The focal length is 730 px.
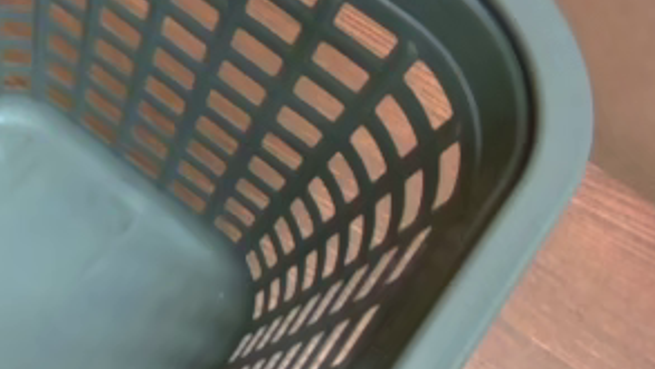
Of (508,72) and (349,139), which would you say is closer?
(508,72)

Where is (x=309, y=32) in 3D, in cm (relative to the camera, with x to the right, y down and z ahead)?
(-0.9, -5.8, 29.2)

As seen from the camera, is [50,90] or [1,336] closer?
[1,336]

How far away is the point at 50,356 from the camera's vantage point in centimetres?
40.0

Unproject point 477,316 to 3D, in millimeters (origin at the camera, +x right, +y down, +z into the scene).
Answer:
(38, 35, 198)

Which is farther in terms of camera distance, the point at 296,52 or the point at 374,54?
the point at 296,52

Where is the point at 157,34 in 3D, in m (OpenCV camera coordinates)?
(-0.082, -0.072, 0.349)

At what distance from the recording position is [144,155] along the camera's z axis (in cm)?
44.0

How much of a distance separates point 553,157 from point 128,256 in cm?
28.9

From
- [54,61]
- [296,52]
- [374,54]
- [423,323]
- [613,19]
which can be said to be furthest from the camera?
[613,19]

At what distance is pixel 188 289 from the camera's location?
1.452 ft

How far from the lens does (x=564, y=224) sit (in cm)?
59.8

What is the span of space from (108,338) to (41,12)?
0.629 ft

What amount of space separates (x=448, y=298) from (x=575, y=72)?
8.5 centimetres

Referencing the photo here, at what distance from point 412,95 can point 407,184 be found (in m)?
0.05

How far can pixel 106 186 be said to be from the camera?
454 millimetres

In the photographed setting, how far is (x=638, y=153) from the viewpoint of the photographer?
0.63 meters

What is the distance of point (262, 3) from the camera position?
34.2cm

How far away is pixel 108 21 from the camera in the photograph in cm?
44.9

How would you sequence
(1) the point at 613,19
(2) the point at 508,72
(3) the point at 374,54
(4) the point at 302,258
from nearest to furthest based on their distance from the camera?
(2) the point at 508,72
(3) the point at 374,54
(4) the point at 302,258
(1) the point at 613,19

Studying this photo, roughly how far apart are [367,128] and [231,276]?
0.574 feet

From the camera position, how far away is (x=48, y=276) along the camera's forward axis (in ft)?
1.37

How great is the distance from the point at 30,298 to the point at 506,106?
299 mm
